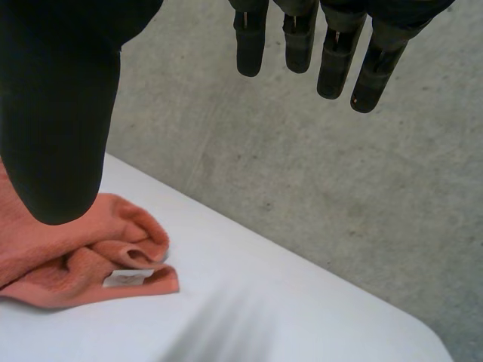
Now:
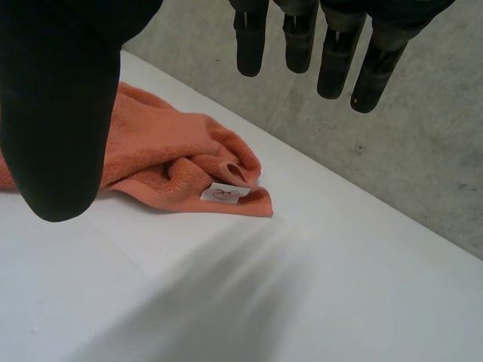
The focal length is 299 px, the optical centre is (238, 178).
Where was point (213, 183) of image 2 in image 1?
[114, 271]
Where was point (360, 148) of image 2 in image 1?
[268, 205]
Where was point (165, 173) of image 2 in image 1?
[63, 265]
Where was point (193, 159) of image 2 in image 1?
[94, 247]
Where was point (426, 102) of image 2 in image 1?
[316, 164]
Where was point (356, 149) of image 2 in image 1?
[265, 206]
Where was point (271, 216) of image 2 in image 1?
[177, 290]
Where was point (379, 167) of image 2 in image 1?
[286, 221]
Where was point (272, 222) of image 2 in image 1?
[179, 297]
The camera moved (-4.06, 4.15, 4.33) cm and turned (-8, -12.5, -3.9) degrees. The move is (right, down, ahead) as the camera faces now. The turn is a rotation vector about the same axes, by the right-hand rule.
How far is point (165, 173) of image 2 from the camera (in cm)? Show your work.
In image 1: (63, 265)
Lens distortion: small
With the camera's turn undone = (63, 265) rotated by (8, 12.5, 3.9) degrees = (142, 207)
Disparity in y = 207 - 173 = 34 px
Pixels from centre = 207 - 178 = 29 px
Depth = (focal length * move down - pixels from centre * move ahead) / disparity = (299 * 4.15 - 29 * 4.33) / 34 = (1240.85 - 125.57) / 34 = 1115.28 / 34 = 32.8 cm
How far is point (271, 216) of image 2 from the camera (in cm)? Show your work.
In image 1: (177, 290)
Lens distortion: small
With the camera's turn undone = (177, 290) rotated by (8, 12.5, 3.9) degrees = (239, 241)
Disparity in x = 239 - 271 = -32 px
Pixels from centre = 239 - 238 = 1 px
Depth = (focal length * move right - pixels from centre * move ahead) / disparity = (299 * (-4.06) - 1 * 4.33) / (-32) = (-1213.94 - 4.33) / (-32) = -1218.27 / (-32) = 38.1 cm
